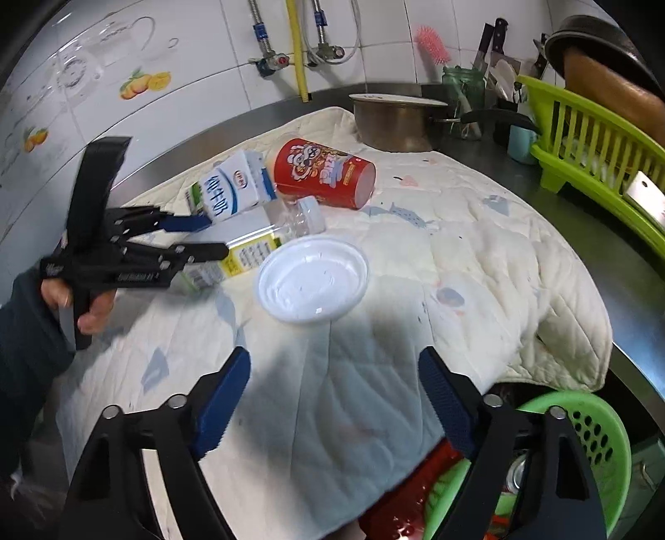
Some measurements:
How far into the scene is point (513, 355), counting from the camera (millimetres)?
161 mm
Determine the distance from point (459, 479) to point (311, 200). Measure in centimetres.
29.4 cm
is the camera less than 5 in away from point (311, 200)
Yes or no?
No
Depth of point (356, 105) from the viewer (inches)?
14.8 in
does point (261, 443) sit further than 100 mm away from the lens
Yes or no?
Yes
